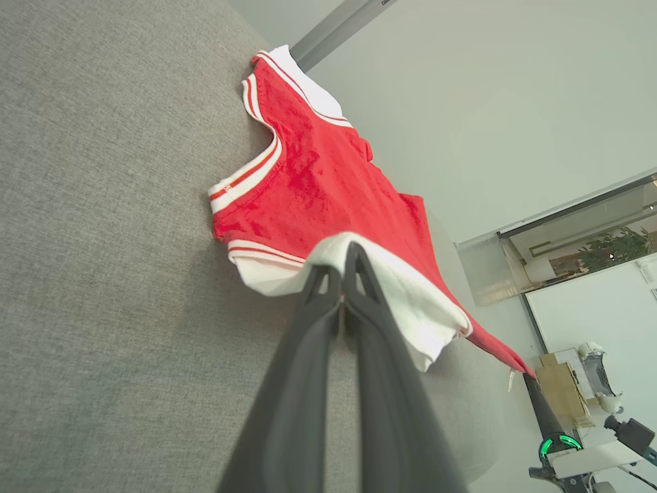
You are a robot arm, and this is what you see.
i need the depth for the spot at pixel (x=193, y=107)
0.247 meters.
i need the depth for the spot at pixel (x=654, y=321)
2.856 meters.
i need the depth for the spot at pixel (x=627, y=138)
0.930 meters.
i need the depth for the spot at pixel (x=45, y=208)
0.153 meters.
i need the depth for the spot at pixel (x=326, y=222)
0.276 meters.
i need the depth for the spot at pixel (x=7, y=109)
0.152 meters.
